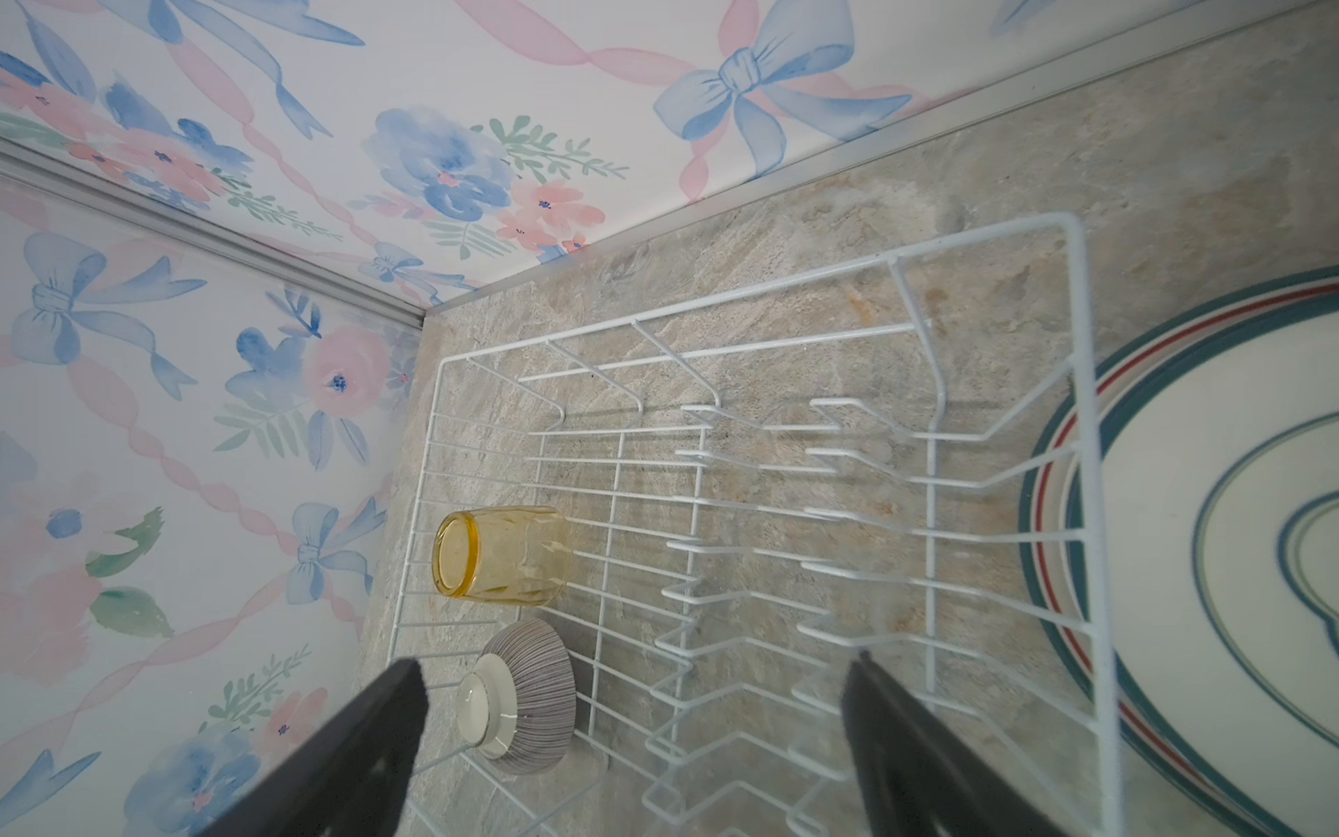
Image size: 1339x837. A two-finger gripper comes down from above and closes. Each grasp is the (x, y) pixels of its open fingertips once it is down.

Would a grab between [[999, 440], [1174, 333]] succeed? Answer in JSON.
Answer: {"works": true}

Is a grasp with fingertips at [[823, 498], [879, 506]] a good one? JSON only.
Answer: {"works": true}

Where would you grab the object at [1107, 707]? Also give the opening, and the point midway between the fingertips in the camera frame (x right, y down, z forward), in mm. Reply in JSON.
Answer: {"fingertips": [[1034, 471], [1134, 473]], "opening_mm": 25, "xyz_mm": [158, 17, 164]}

